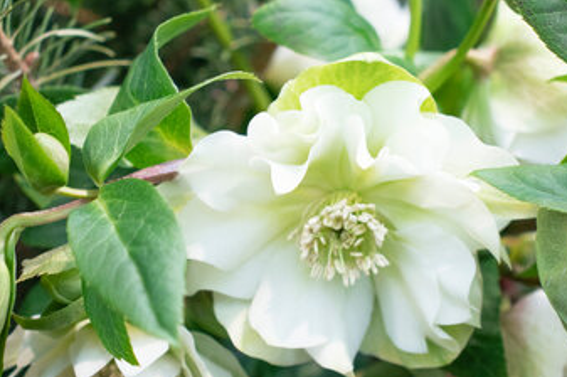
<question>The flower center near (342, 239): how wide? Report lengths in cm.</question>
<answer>1.8 cm.</answer>
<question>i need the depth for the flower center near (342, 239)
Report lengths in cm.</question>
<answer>27.0 cm.</answer>
